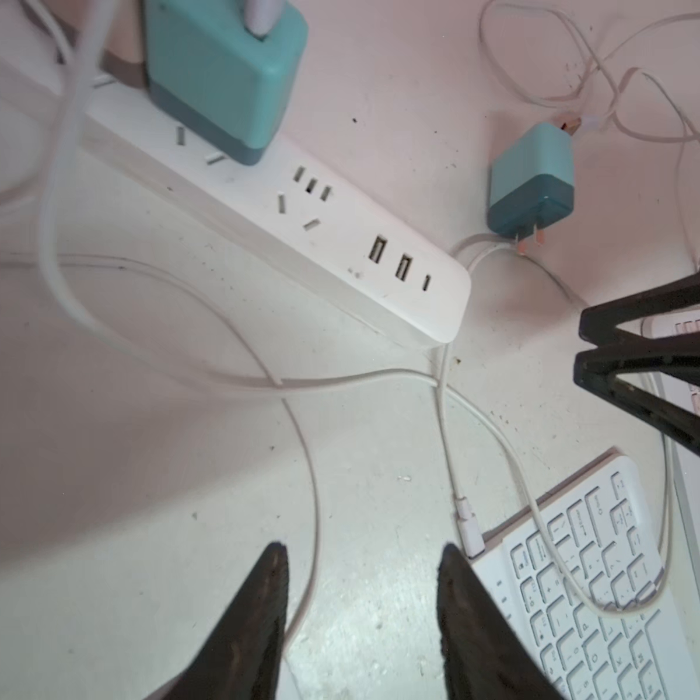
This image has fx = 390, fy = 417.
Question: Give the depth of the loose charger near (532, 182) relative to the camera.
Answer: Approx. 20.5cm.

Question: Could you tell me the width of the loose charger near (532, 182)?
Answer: Approx. 4.5cm.

